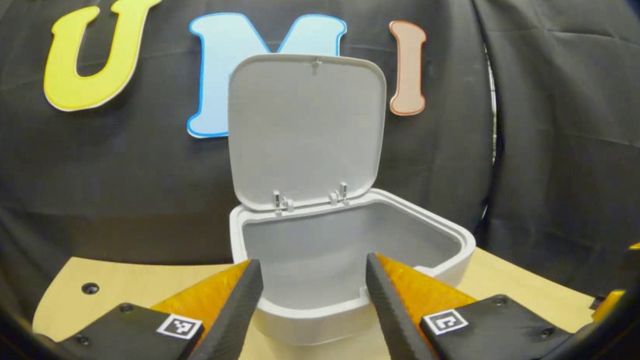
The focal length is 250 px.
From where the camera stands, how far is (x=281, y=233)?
1.061 feet

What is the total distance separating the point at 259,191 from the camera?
313 millimetres

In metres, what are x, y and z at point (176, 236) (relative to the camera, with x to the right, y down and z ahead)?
(-0.362, 0.175, 0.542)

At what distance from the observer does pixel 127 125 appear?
16.44 inches

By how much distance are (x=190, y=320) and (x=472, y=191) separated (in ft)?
3.026

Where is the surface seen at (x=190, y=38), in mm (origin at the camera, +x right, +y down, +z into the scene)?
(-292, -354, 408)

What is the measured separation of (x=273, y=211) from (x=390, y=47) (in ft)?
1.913

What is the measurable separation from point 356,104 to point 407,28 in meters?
0.474

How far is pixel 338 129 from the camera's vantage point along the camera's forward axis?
321mm

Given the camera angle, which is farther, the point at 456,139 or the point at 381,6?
the point at 456,139

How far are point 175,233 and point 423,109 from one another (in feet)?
2.564

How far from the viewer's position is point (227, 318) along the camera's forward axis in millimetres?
80

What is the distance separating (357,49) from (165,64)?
0.474 meters

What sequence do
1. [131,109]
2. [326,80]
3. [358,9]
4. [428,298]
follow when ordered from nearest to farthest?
[428,298] < [326,80] < [131,109] < [358,9]

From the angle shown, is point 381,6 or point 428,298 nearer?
point 428,298

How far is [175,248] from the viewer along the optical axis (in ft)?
1.808

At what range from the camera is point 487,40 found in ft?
1.862

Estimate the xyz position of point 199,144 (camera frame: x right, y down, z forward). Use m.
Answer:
(-0.267, -0.084, 0.493)

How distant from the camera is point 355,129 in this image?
331 mm

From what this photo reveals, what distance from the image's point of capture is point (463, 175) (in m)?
0.729

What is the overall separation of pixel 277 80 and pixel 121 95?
0.423 meters

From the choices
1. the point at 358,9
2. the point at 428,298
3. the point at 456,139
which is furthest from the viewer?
the point at 456,139

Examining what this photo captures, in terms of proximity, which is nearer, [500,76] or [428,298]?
[428,298]
